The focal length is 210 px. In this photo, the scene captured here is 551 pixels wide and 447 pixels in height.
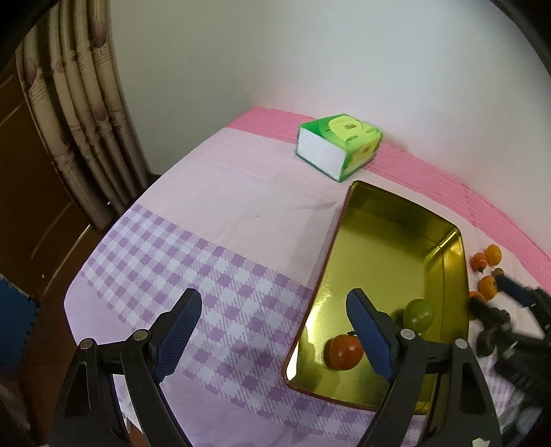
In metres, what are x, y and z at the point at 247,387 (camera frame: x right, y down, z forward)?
(-0.024, 0.136, 0.150)

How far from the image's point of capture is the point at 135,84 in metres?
0.536

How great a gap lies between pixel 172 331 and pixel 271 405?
0.135m

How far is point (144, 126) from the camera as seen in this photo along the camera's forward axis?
70.9 centimetres

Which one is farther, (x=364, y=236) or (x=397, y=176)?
(x=397, y=176)

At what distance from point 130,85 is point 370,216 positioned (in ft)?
3.144

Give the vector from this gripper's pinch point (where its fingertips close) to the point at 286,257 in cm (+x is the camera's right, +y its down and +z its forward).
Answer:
(1.3, -0.9, 9.9)

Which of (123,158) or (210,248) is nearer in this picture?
(210,248)

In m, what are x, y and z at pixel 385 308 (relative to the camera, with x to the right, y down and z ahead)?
(0.120, 0.081, 0.197)

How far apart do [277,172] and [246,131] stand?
0.151 meters

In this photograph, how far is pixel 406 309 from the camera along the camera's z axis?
0.178m

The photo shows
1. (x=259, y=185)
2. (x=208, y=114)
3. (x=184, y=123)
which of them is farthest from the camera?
(x=184, y=123)

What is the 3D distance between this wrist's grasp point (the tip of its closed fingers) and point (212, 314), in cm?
9.4

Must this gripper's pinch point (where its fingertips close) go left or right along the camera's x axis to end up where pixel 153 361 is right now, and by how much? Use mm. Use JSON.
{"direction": "left", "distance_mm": 44}

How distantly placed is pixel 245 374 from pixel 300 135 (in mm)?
330

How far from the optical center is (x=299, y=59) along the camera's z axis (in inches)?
13.73

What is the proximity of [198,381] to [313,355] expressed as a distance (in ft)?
0.355

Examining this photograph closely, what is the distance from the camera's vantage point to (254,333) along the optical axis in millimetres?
181

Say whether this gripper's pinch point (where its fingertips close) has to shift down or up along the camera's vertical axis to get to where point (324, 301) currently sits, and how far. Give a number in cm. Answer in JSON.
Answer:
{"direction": "down", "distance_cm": 3.3}

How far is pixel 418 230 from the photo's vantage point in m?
0.250

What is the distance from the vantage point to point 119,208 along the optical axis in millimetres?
844

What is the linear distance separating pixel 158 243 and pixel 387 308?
275mm

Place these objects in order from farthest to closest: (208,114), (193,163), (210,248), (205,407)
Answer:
(208,114)
(193,163)
(210,248)
(205,407)

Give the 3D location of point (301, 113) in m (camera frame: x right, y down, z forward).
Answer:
(0.065, -0.294, 0.456)

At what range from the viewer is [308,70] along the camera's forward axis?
1.188 feet

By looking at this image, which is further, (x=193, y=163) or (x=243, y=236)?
(x=193, y=163)

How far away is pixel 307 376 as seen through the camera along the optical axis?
15.8 cm
